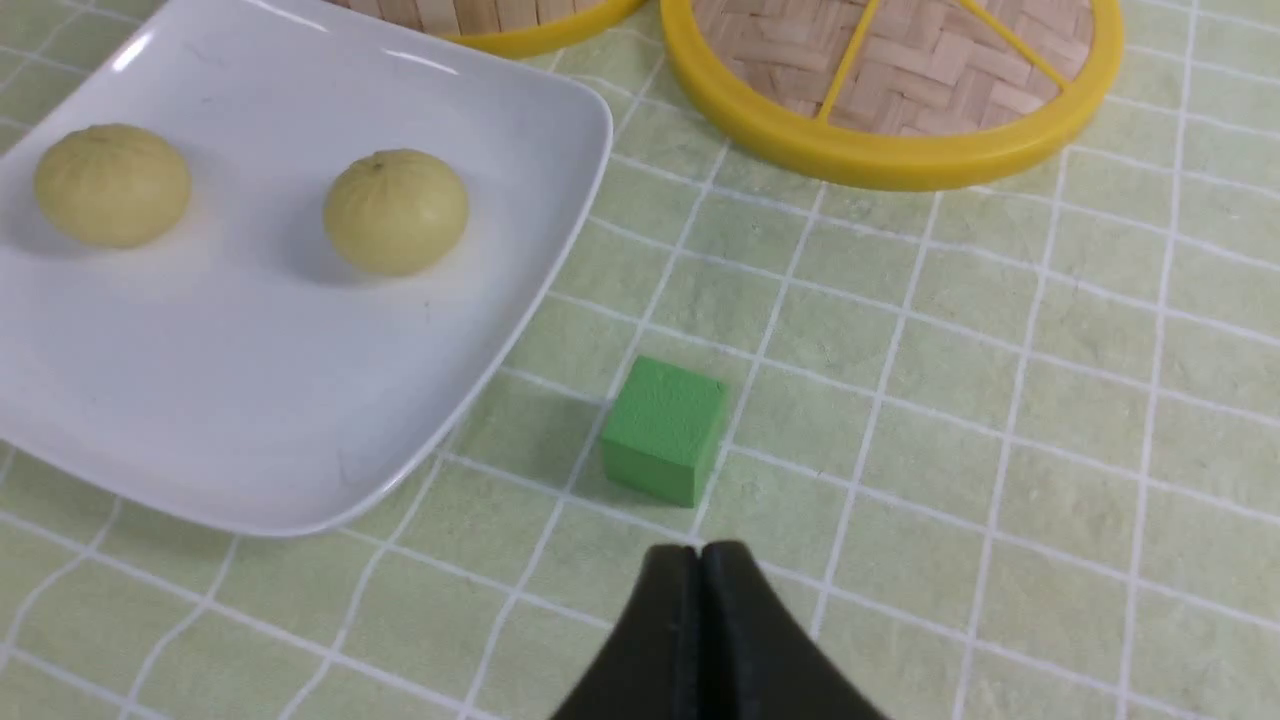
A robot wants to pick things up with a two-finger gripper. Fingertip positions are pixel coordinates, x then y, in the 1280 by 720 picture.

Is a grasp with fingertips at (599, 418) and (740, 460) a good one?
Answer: Yes

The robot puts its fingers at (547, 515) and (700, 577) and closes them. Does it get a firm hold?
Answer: No

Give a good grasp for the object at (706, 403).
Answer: [[593, 421], [740, 471]]

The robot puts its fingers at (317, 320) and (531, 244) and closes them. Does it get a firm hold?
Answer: No

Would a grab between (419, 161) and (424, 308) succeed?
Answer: Yes

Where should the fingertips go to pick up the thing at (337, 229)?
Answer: [[314, 295], [491, 177]]

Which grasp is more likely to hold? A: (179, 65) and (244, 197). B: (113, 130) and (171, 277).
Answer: B

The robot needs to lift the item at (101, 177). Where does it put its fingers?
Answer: [[28, 258], [218, 152]]

